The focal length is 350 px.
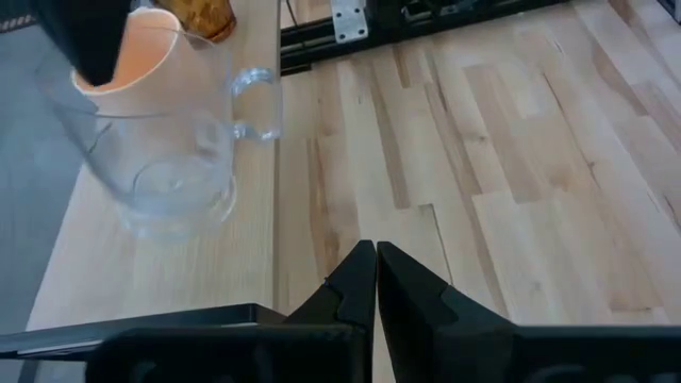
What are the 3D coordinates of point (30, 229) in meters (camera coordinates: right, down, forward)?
(-1.499, 0.163, 1.633)

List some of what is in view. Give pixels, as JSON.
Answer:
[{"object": "glass cup", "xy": [176, 160]}]

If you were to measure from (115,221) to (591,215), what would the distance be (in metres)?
0.456

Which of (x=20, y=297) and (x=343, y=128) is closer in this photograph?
(x=343, y=128)

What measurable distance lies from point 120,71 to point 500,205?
38.3 cm

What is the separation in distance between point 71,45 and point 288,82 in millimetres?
409

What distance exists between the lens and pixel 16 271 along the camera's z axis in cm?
153.4

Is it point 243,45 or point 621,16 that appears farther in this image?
point 621,16

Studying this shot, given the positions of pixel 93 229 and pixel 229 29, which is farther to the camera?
pixel 229 29

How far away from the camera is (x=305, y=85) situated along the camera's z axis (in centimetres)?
52.5

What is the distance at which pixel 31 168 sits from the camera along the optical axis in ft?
5.975

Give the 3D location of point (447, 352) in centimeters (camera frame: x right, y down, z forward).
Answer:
(1.5, 2.3, 5.1)

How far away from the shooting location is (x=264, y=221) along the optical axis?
261 millimetres

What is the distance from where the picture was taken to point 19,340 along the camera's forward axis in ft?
0.723

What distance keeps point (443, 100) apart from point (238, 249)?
0.340m

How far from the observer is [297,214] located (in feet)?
1.401

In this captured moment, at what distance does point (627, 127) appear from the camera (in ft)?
1.288

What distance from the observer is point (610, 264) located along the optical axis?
332mm
